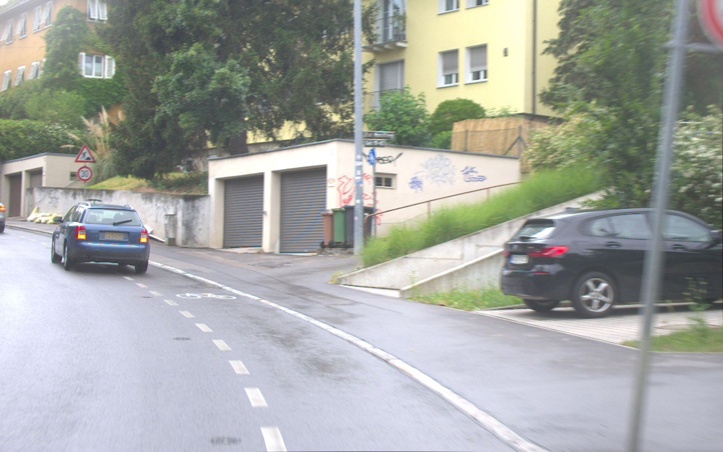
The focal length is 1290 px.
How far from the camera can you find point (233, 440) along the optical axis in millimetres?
8468

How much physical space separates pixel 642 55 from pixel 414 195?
1424cm

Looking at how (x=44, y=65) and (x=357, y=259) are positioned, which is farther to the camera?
(x=44, y=65)

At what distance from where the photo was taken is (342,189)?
110 feet

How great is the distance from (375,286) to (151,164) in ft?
68.0

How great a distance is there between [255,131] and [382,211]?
54.0ft

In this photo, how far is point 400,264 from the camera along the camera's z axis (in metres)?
25.9

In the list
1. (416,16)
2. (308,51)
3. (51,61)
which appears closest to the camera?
(308,51)

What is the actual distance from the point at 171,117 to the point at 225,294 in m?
21.5

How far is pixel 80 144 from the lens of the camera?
59.6 m

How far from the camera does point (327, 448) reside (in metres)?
8.27

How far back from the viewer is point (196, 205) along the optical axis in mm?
38923

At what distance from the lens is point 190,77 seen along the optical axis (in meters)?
41.1

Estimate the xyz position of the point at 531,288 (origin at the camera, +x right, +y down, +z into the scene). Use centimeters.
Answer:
(232, 90, 1740)

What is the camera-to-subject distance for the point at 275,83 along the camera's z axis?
43.5 metres

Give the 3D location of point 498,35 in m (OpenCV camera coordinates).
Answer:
(5.08, -6.74, 47.21)

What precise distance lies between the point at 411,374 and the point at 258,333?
4039 millimetres

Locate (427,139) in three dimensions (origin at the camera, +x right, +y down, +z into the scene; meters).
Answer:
(2.29, -2.72, 42.91)

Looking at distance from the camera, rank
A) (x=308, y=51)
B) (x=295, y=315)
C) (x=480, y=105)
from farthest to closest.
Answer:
1. (x=308, y=51)
2. (x=480, y=105)
3. (x=295, y=315)

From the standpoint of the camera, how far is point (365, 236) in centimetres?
3114

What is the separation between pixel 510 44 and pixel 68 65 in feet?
111

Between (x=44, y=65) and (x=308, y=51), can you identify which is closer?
(x=308, y=51)

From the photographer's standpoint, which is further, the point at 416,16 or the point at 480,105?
the point at 416,16
